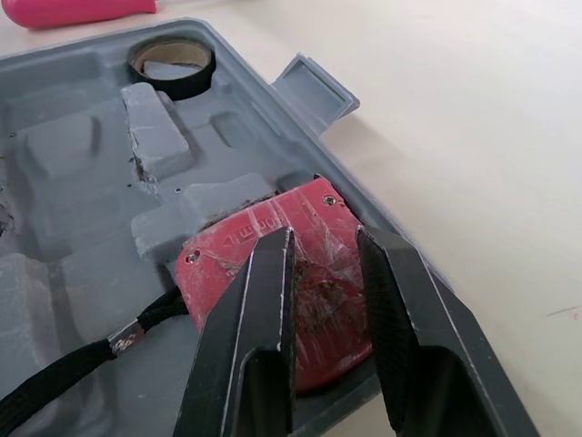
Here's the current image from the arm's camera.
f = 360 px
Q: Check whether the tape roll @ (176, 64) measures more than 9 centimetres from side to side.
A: No.
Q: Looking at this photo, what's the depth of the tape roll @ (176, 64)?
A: Maybe 0.186 metres.
